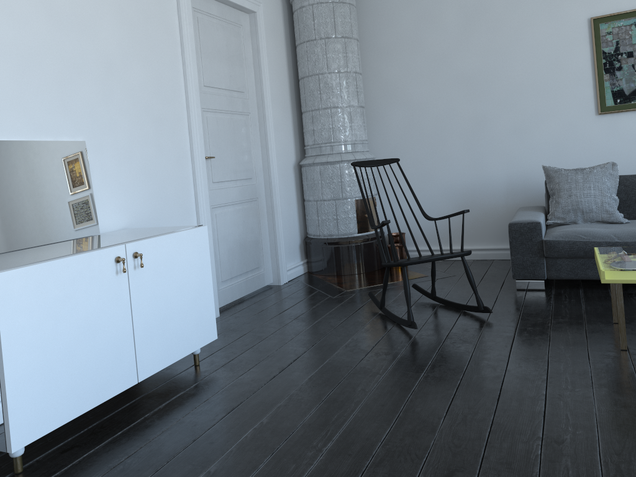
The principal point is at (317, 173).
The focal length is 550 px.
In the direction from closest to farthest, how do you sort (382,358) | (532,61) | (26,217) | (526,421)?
(526,421)
(26,217)
(382,358)
(532,61)

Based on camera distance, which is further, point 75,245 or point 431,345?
point 75,245

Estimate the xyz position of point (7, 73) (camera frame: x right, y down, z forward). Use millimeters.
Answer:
(-1447, -465, 2551)

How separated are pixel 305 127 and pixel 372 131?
0.73 meters

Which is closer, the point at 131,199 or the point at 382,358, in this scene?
the point at 382,358

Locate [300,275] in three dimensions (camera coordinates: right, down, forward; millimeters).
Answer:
(-158, 945, 5058)

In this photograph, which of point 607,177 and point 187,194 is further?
point 607,177

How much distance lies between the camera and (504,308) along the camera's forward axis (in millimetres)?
3437

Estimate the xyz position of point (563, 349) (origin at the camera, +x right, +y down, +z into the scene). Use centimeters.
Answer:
(119, 86, 266)

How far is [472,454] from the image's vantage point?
5.93 ft

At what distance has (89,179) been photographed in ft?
9.53

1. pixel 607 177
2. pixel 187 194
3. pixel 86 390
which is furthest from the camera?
pixel 607 177

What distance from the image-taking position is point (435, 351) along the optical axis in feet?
9.14

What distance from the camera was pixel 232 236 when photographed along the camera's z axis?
423cm

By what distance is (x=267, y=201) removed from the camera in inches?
186

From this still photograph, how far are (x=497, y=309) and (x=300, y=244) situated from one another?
85.4 inches

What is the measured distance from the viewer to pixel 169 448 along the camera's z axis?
6.67 ft

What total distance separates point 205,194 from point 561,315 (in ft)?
7.84

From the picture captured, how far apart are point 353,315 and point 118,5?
7.91 ft

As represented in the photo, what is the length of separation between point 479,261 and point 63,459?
3834mm

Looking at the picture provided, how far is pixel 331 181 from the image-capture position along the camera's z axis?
16.1 feet

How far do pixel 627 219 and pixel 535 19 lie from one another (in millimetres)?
1892

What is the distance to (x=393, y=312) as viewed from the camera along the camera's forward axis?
3560 millimetres
